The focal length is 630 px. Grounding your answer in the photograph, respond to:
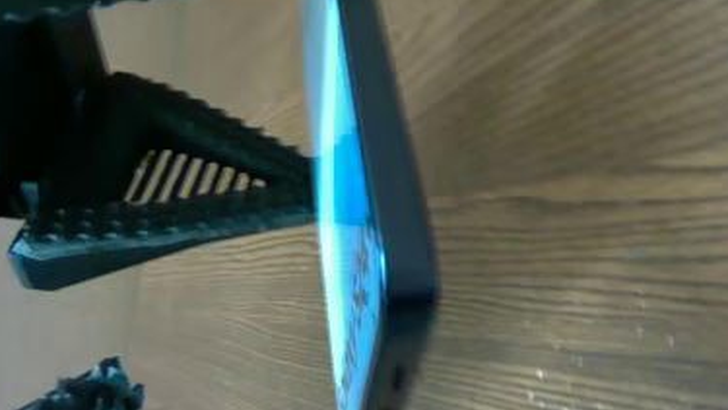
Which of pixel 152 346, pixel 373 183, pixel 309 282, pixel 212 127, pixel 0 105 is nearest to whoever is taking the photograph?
pixel 373 183

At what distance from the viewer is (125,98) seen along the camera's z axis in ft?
0.638

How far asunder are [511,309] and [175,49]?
78.3 centimetres

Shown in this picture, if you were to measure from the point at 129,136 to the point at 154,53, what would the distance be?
0.792m

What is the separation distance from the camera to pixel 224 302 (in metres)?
0.603

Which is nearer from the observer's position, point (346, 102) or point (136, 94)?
point (346, 102)

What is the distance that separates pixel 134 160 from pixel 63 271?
0.115 ft

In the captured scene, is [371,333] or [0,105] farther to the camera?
[0,105]

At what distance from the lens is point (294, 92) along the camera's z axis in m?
0.547

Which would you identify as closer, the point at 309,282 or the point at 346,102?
the point at 346,102

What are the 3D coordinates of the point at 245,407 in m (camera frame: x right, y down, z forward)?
(-0.091, 0.158, 0.523)

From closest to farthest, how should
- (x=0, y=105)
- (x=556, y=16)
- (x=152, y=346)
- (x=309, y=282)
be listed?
(x=0, y=105) → (x=556, y=16) → (x=309, y=282) → (x=152, y=346)

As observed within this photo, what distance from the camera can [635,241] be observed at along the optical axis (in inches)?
9.16

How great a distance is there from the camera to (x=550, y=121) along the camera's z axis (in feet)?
0.922

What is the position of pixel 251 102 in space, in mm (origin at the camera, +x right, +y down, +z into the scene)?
(-108, -102, 636)

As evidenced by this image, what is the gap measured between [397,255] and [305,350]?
38.5cm

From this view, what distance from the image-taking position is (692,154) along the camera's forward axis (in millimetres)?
216

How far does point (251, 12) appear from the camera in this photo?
68.3 centimetres

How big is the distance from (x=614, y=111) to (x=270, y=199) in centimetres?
15.2

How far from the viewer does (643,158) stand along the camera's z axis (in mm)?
235

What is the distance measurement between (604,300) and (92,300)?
754mm

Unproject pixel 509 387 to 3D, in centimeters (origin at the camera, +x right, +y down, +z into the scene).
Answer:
(6.5, 8.1, 27.9)

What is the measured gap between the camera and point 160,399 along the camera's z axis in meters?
0.717
